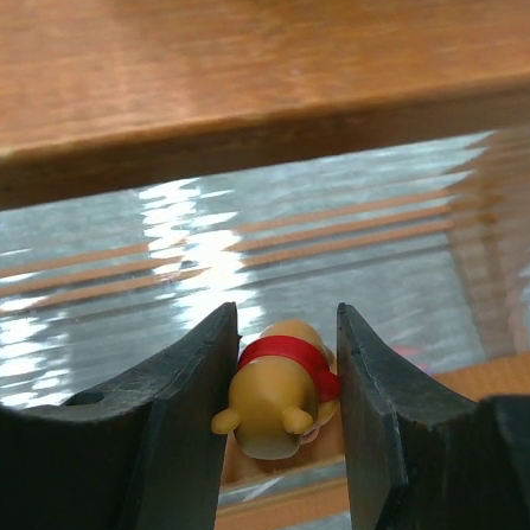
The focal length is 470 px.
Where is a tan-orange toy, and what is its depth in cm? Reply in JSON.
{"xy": [285, 384], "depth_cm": 10.8}
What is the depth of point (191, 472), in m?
0.088
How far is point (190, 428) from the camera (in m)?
0.086
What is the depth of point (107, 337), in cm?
31.6
